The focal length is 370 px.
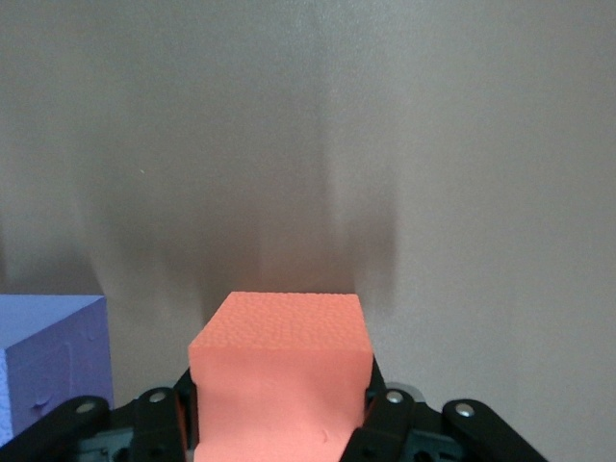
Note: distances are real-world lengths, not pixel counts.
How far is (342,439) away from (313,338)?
0.114 feet

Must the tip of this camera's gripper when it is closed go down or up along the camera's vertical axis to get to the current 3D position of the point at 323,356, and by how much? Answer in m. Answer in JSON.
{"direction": "up", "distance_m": 0.024}

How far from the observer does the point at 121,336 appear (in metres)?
0.179

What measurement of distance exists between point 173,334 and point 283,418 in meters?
0.082

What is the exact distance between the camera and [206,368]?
0.120 meters

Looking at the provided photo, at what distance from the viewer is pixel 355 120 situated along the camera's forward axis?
0.168m

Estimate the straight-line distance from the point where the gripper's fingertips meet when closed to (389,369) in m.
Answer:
0.052

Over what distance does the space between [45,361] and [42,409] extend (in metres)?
0.017

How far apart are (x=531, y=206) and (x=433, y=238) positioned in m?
0.048

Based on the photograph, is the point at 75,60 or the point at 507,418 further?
the point at 507,418

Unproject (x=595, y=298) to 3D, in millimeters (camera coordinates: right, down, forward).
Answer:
(138, 31, 180)

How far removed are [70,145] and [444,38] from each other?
6.85 inches

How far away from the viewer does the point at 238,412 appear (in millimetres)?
122

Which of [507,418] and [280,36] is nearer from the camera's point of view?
[280,36]

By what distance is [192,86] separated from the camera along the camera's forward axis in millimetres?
165

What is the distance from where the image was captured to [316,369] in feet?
0.386

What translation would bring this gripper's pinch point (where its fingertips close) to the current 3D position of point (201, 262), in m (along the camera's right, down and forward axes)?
(-0.041, -0.050, 0.010)

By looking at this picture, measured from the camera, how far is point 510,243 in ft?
0.577

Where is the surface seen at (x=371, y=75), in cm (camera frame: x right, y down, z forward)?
(2.7, -7.1, 16.5)

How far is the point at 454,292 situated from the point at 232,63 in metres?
0.147

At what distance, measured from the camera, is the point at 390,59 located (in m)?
0.165

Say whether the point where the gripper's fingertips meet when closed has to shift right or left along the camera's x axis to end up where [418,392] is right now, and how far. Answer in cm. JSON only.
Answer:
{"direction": "right", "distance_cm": 6.3}

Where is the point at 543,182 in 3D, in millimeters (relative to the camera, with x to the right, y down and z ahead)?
(108, -25, 173)

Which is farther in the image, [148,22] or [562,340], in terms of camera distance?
[562,340]

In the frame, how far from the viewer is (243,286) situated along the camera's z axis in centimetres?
17.6
